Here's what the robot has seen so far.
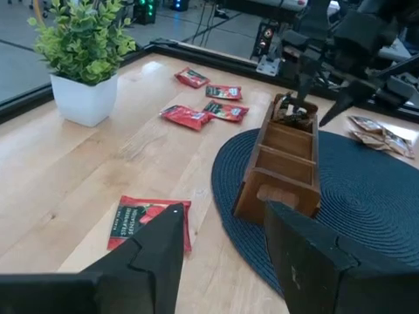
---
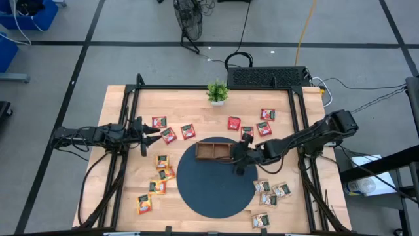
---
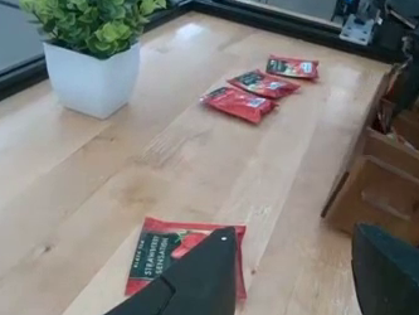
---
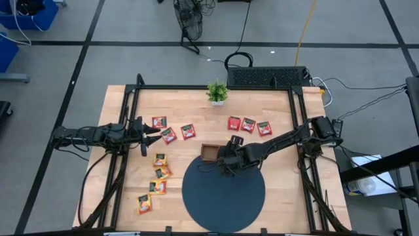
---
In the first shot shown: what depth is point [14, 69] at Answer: about 91.9in
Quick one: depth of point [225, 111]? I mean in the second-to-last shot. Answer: about 18.4in
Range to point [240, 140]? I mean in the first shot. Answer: about 17.8in
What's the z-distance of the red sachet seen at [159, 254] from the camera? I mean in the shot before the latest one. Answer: about 11.2in
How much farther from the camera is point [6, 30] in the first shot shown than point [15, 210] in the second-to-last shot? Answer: 106.3in
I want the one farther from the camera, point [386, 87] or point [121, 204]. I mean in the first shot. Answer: point [386, 87]
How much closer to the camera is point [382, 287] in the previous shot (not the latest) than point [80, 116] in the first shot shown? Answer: 12.3in
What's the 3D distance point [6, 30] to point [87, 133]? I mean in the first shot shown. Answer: about 142.4in
